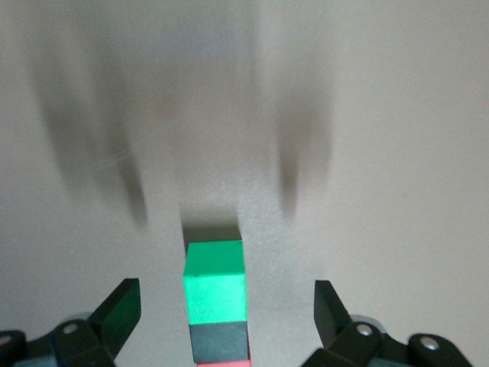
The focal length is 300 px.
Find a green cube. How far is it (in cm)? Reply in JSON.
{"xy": [215, 275], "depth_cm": 15.4}
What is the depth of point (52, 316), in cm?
20.4
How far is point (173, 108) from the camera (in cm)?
16.4
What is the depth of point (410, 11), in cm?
15.3
